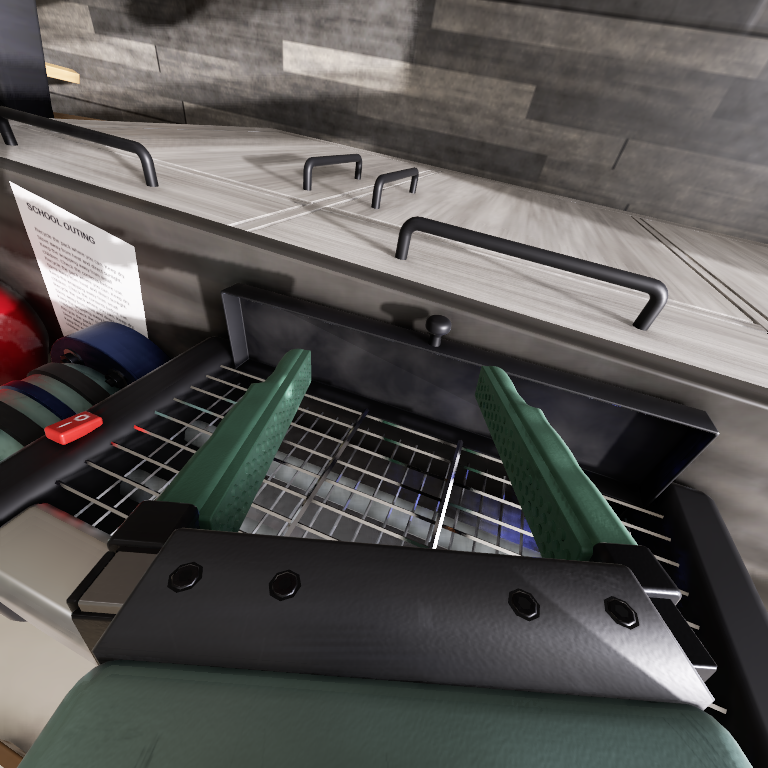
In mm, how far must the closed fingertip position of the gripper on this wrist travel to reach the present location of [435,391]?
123

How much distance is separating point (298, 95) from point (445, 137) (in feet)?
1.548

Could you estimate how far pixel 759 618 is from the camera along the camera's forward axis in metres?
0.185

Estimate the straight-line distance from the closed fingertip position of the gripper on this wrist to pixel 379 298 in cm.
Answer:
11.6

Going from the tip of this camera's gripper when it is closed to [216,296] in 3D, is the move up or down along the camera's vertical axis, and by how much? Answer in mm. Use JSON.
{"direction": "up", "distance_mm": 77}

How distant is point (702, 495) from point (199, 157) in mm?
758

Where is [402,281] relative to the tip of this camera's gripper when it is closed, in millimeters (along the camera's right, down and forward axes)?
(9, -76, 106)

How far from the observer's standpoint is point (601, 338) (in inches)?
9.88

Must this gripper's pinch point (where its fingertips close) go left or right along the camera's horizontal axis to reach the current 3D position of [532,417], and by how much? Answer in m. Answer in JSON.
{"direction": "right", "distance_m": 0.048}

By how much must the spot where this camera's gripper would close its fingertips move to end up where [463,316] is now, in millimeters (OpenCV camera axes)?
(53, -44, 83)

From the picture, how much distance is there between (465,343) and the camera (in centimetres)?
26.2

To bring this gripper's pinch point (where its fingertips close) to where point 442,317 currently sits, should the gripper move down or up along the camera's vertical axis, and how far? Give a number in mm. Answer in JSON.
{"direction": "up", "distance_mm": 41}

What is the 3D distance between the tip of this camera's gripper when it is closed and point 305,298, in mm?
157

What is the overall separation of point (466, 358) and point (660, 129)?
1.015 m

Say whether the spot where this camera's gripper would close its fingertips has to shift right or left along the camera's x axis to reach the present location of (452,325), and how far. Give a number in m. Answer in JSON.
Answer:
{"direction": "right", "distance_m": 0.046}

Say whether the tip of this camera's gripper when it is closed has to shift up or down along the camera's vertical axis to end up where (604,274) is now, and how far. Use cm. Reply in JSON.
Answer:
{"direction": "up", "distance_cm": 8.3}

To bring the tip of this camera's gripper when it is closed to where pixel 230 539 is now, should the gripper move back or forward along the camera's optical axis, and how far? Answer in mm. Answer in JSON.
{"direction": "back", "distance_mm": 109}

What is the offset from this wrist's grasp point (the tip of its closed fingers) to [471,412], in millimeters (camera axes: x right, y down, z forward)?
(67, 29, 116)

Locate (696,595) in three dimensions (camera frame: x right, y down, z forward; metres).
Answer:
(0.176, 0.119, 0.195)

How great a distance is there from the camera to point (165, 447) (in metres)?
0.282
